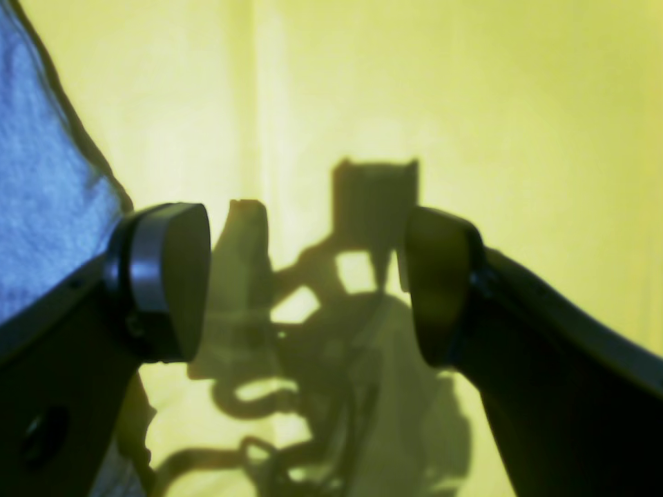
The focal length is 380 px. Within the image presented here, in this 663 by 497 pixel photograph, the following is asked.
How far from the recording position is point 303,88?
172mm

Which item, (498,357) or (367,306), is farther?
(367,306)

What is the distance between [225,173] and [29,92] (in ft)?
0.28

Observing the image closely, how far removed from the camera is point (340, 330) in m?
0.18

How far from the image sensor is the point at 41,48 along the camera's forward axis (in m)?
0.15

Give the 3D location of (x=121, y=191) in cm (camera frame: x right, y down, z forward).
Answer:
(-9.1, -2.5, 15.7)

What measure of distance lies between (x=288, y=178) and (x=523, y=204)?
0.12 meters

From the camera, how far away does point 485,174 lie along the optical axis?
18.9 centimetres

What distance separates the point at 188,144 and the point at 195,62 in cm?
3.5

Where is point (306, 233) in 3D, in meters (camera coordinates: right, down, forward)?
(-0.012, -0.007, 0.178)

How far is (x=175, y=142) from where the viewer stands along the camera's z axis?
0.529 feet

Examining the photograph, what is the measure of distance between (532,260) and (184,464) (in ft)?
0.65

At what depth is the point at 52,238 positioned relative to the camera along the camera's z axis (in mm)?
152

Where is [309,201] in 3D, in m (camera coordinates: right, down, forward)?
(-0.011, -0.022, 0.177)

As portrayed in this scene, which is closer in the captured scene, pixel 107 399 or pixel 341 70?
pixel 107 399

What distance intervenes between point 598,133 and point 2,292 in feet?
0.94

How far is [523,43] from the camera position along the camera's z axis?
0.614ft

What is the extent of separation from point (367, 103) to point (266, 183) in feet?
0.20

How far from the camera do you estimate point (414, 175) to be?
0.603 ft

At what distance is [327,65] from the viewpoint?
0.17m

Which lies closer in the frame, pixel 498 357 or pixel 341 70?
pixel 498 357
